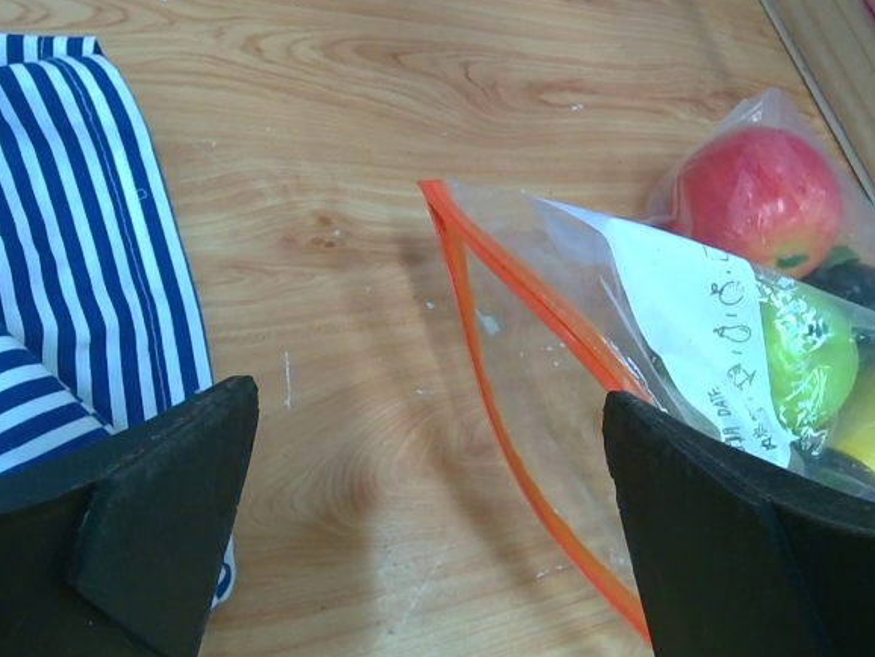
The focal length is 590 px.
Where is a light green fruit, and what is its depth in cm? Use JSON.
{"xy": [801, 351], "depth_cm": 23.0}
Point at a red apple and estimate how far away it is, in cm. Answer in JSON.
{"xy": [756, 191], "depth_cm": 27.5}
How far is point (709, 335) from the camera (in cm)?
20.6
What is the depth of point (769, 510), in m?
0.077
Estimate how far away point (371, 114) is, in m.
0.287
